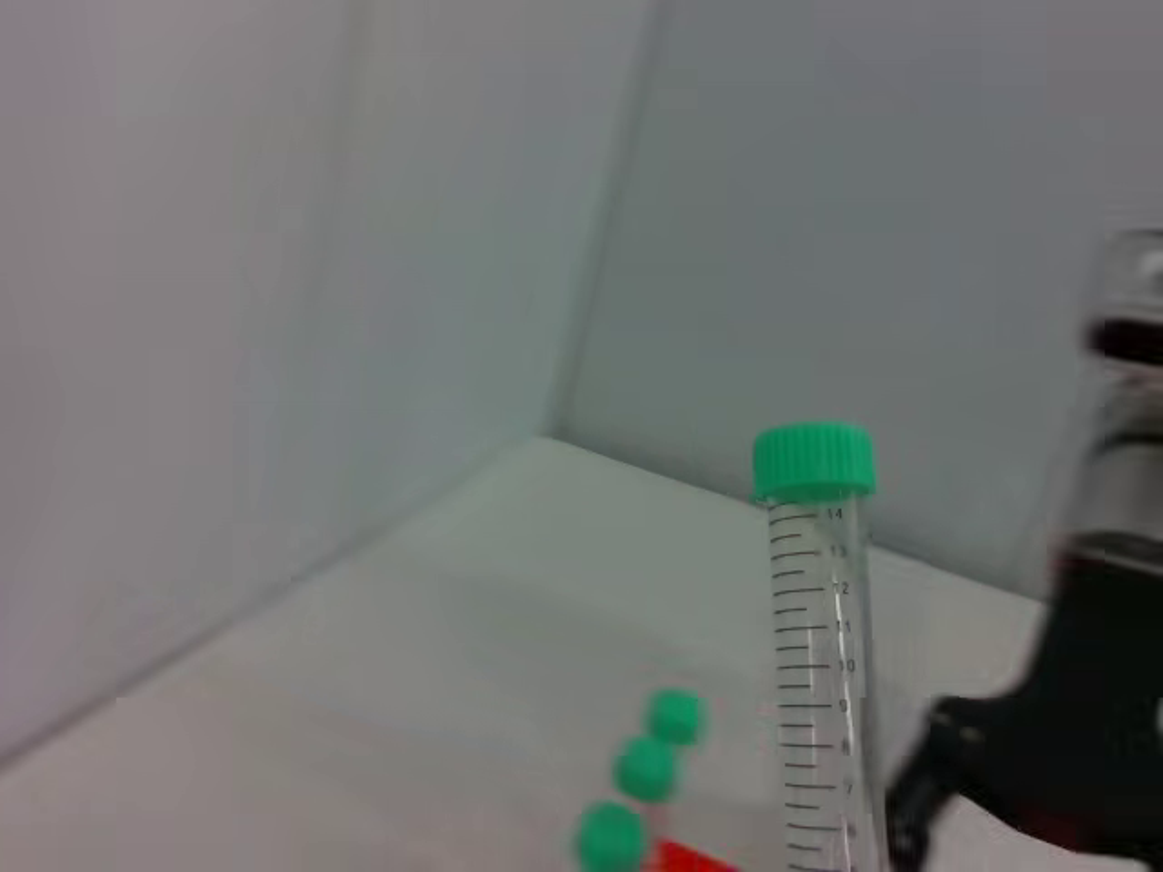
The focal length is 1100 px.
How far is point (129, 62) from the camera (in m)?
0.40
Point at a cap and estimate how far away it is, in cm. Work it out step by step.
Location: (611, 843)
Endpoints: (576, 837), (647, 837)
Size in pixels = 647 - 576 = 71 px
Real size ≈ 2.1 cm
Depth = focal length × real size / size in pixels = 1100 × 2.1 / 71 = 32.5 cm
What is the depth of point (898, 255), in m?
0.82
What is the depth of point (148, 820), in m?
0.46
